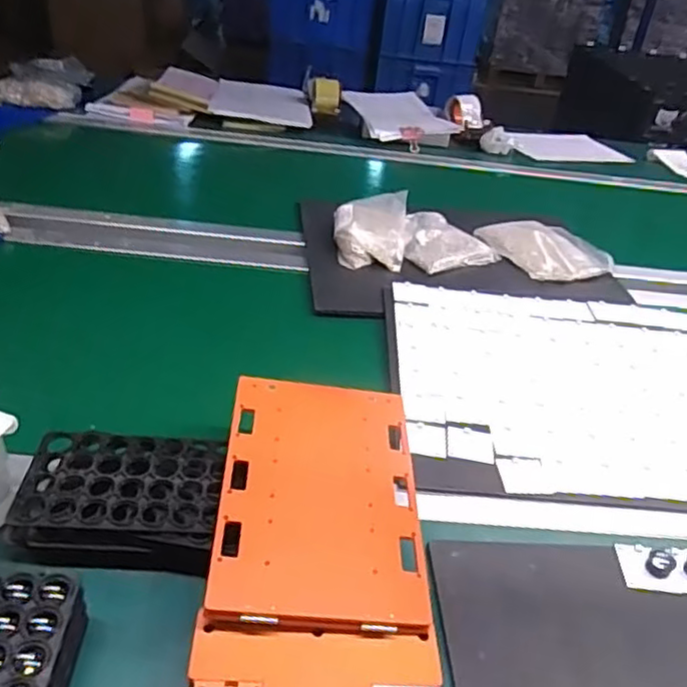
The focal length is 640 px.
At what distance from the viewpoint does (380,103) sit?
4.947 ft

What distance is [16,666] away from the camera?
394 millimetres

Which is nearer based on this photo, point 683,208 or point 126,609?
point 126,609

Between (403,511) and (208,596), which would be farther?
(403,511)

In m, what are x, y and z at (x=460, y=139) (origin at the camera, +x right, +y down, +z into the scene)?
(0.266, -0.465, 1.464)

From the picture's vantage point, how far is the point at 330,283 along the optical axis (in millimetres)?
899

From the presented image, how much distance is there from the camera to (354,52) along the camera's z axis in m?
2.443

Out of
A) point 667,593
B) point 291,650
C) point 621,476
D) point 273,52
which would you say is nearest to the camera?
point 291,650

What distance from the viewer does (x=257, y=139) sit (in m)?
1.386

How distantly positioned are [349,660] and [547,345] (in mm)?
510

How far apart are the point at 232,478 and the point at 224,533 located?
0.052 m

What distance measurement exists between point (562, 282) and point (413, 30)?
1795 mm

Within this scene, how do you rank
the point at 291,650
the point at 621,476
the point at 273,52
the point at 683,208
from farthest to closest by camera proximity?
the point at 273,52, the point at 683,208, the point at 621,476, the point at 291,650

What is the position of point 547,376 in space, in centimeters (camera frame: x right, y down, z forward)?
(24.8, 4.0, 78.0)

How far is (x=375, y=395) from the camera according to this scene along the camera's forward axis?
0.625 m

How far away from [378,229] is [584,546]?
549 mm

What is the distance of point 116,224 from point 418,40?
1.841 meters

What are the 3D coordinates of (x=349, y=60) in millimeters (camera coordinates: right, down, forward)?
(21, -1088, 2464)

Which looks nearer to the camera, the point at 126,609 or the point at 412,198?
the point at 126,609

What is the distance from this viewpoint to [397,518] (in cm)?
51.6

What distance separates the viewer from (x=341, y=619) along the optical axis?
0.448 metres

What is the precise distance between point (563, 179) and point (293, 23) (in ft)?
4.570

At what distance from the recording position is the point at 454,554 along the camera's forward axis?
0.547m
